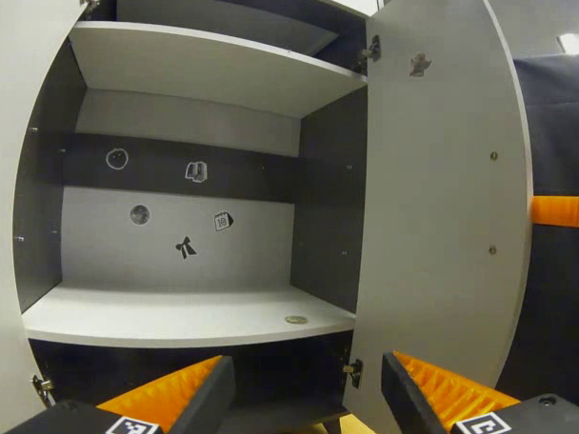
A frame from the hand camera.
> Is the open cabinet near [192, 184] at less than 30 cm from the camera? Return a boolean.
false
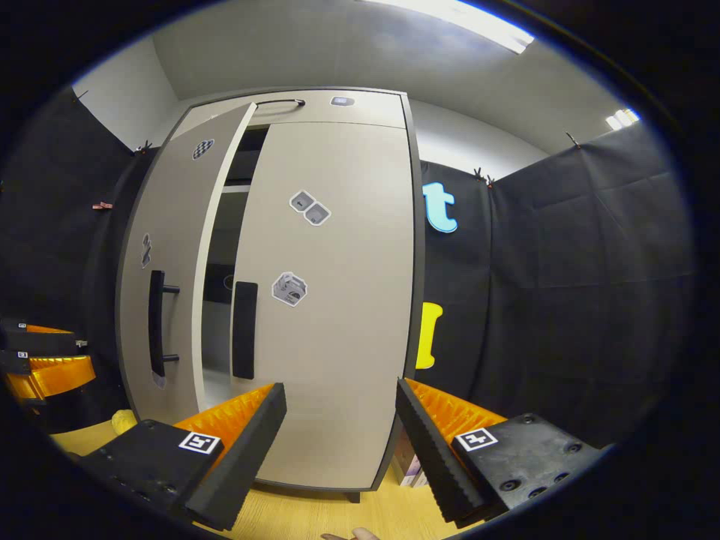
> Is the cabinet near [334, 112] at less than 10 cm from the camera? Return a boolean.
false
